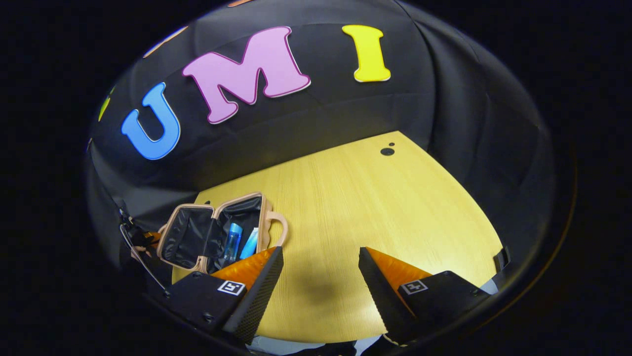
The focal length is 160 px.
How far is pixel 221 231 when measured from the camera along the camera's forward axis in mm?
460

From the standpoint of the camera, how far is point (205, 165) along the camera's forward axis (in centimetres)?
56.6

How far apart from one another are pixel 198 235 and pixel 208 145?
1.277ft

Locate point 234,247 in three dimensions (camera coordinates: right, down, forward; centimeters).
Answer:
(-26.0, 23.2, 40.8)

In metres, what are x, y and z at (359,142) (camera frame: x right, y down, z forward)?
(0.196, -0.209, 0.684)

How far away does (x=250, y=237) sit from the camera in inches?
16.57

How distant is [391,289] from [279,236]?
406mm

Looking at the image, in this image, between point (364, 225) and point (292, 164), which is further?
point (292, 164)

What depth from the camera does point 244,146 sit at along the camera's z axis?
55.7 centimetres

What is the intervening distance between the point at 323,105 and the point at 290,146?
0.236 metres

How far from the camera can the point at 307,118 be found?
53.2 cm

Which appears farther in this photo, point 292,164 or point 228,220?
point 292,164

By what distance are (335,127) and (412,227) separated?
49.2cm

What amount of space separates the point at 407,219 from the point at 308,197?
0.318 metres

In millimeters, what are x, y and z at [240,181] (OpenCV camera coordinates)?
(-366, -5, 685)

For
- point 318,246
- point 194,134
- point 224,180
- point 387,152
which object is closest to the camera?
point 318,246

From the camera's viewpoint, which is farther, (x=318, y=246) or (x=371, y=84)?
(x=371, y=84)

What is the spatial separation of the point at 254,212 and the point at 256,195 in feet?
0.246

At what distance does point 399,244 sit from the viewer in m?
0.315

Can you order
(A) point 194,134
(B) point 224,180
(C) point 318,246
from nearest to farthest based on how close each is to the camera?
1. (C) point 318,246
2. (A) point 194,134
3. (B) point 224,180

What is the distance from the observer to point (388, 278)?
8.0 cm

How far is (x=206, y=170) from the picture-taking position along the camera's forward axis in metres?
0.592

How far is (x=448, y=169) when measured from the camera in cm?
65.2
